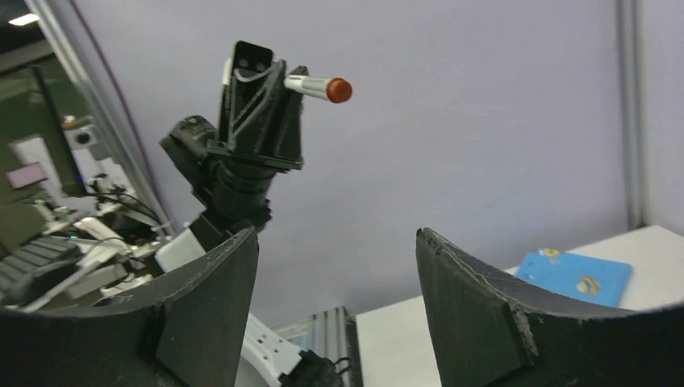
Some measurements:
Comparing how far the spot at column 255, row 337 and the spot at column 673, row 130 are from the camera, the nearer is the spot at column 255, row 337.
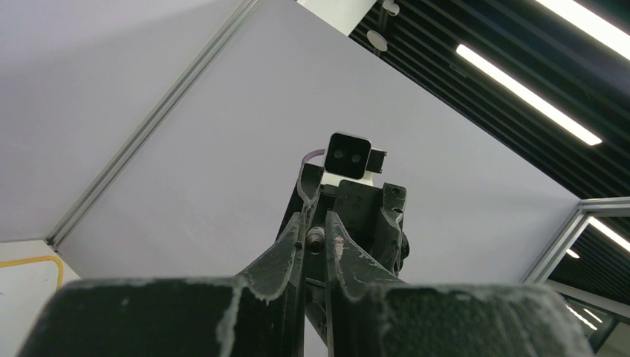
Comparing how far the spot at column 534, row 19 and the spot at column 192, row 255 are from the camera, the nearer is the spot at column 192, row 255.
